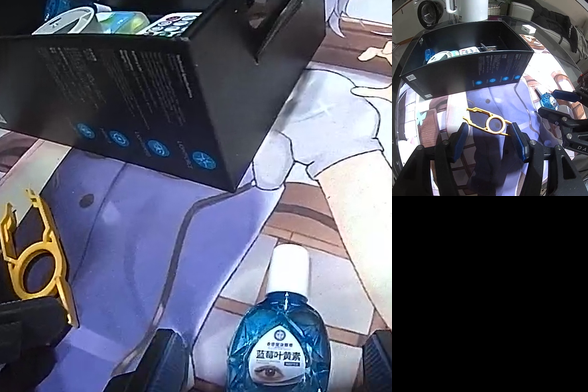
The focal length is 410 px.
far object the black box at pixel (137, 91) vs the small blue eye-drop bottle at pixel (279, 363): the black box
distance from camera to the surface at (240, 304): 135 mm
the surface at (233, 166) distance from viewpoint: 154 mm
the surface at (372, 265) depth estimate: 130 mm
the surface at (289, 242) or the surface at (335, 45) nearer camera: the surface at (289, 242)
